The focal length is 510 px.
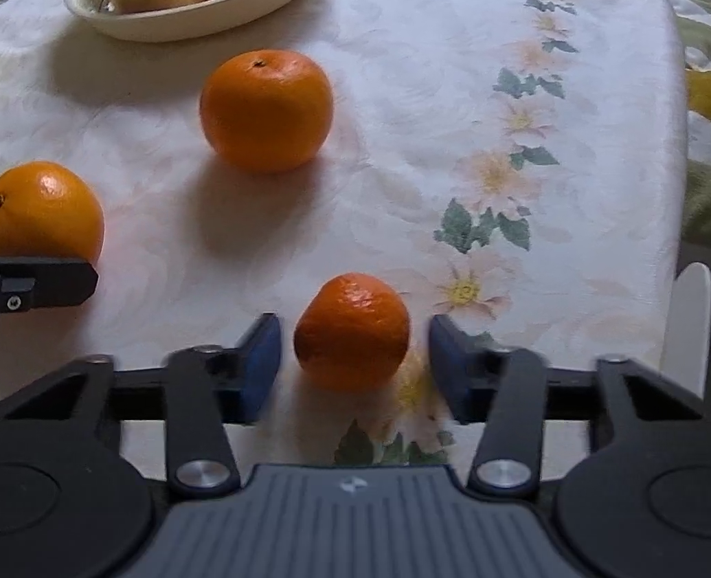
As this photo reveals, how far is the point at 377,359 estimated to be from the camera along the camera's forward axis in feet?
0.429

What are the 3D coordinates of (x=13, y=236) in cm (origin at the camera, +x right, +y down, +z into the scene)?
(-12.0, -1.3, 15.0)

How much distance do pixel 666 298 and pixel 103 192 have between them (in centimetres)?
23.4

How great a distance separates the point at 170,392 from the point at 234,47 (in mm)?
235

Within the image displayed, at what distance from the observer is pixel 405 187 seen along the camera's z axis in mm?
203

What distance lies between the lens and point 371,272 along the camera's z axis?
0.184 metres

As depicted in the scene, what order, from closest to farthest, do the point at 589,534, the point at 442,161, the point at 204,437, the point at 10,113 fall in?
the point at 589,534, the point at 204,437, the point at 442,161, the point at 10,113

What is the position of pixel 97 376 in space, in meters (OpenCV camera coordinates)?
(-0.046, 0.017, 0.083)

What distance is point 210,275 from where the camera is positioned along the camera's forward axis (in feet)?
0.612

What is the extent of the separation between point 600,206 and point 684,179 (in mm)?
45

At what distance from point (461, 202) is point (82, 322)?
15.6 cm

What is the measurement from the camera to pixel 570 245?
7.11 inches

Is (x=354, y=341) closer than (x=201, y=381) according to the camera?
No

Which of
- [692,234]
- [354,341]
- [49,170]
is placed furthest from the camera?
[692,234]

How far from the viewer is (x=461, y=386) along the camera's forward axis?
0.335 feet

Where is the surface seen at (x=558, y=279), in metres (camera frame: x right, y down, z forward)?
(0.072, -0.002, 0.174)

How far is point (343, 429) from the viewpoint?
15.7 centimetres

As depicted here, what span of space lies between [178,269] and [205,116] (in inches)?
2.45

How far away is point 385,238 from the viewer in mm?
192

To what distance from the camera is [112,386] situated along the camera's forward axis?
0.083 m

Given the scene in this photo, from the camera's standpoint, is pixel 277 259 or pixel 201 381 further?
pixel 277 259

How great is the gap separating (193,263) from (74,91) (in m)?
0.156
